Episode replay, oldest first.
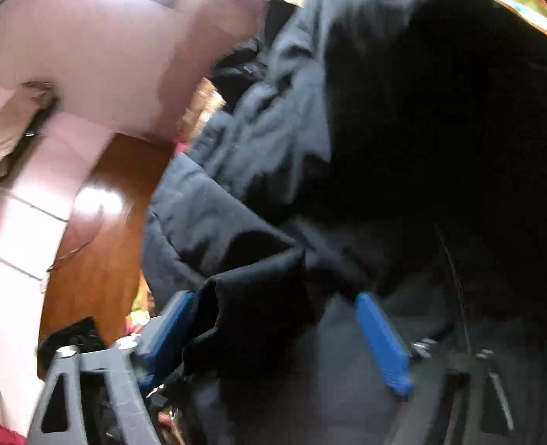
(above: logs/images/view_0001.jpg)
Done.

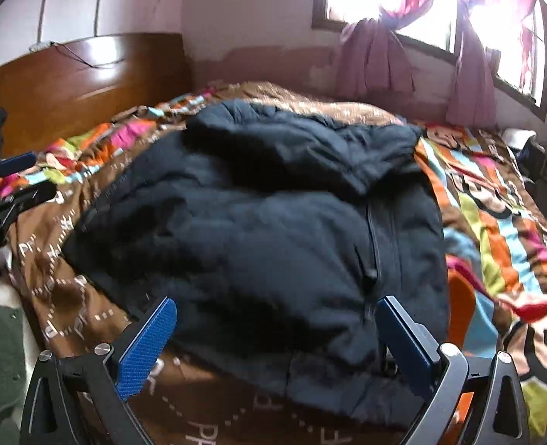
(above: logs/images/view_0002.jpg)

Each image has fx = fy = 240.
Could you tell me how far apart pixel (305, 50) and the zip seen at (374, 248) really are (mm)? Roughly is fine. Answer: 1395
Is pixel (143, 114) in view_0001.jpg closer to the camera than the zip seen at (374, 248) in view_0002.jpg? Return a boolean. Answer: False
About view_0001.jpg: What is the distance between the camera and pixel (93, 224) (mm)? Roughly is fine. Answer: 929
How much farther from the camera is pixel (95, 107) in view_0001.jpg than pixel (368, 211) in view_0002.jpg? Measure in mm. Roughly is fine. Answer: 792
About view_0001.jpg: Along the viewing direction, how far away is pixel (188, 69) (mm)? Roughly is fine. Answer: 1006
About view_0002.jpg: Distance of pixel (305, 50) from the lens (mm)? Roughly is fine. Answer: 1147
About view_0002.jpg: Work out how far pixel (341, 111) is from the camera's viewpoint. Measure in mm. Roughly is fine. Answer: 709
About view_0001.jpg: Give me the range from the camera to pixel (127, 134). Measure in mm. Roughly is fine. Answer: 1301
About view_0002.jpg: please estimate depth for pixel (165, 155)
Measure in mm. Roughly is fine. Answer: 370
